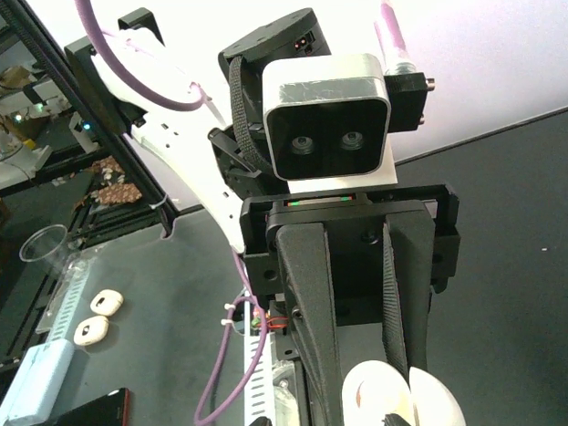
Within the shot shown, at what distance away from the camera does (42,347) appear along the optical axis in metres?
0.669

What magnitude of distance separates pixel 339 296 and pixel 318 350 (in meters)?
0.046

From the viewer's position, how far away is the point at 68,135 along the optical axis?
135.3 cm

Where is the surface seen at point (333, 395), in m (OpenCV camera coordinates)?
(0.018, 0.066, 0.142)

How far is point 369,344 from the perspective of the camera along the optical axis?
50.1 cm

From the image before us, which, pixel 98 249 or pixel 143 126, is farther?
pixel 98 249

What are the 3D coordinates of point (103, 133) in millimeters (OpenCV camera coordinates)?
(-313, -138, 716)

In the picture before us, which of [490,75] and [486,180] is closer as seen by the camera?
[486,180]

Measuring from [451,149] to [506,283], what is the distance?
31.1cm

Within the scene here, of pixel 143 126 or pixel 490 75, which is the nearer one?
pixel 143 126

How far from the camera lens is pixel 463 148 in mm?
704

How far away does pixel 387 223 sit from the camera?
161 millimetres

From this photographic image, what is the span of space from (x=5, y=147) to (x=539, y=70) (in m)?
1.388

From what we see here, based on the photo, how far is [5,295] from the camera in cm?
226.1

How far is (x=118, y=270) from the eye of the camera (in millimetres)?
796

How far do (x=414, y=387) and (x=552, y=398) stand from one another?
37.0 centimetres

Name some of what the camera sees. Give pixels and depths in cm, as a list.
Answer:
- case (437, 406): 12.3 cm

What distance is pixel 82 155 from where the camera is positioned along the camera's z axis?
48.79 inches
